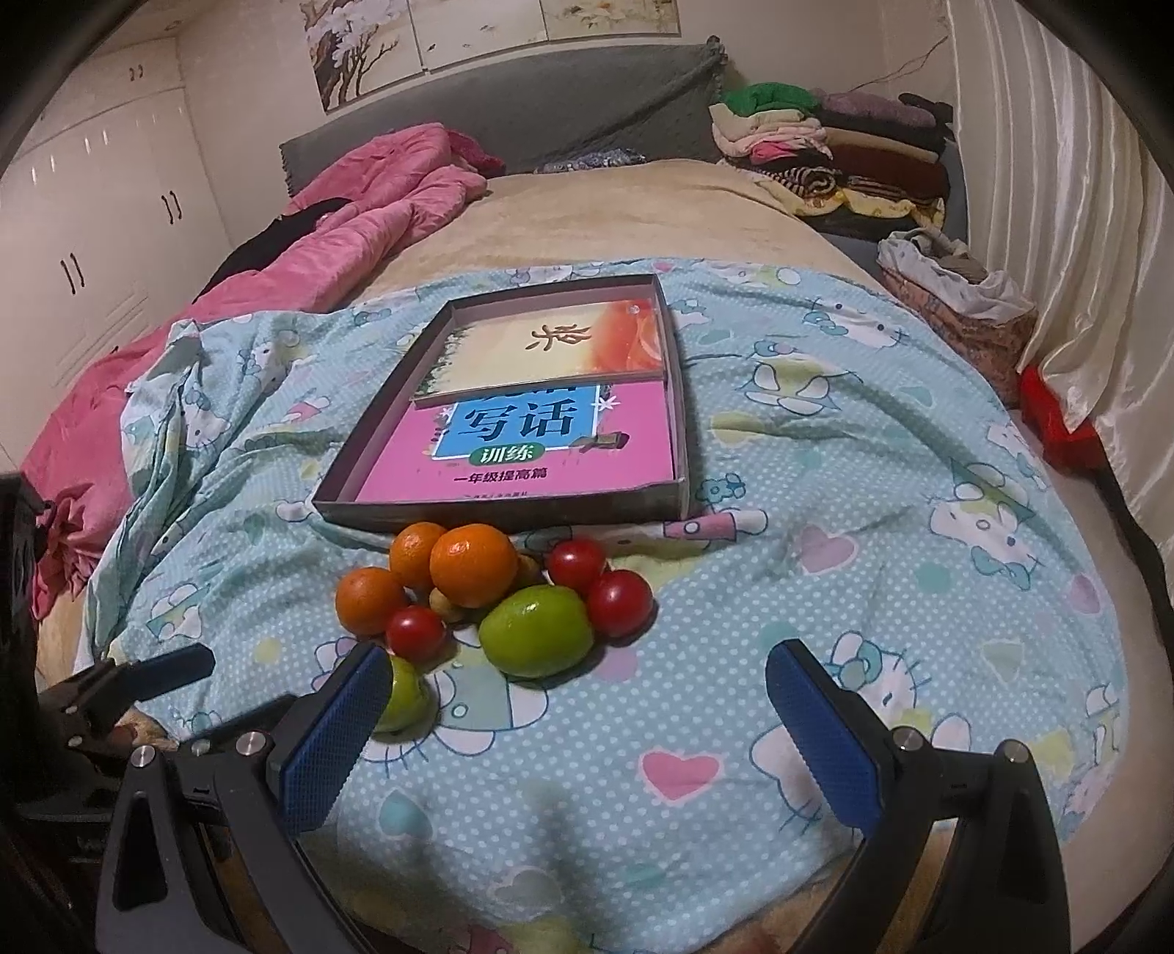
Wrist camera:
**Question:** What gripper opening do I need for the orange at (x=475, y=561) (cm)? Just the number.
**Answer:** 4.1

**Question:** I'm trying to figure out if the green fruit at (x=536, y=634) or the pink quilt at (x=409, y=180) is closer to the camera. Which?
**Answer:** green fruit

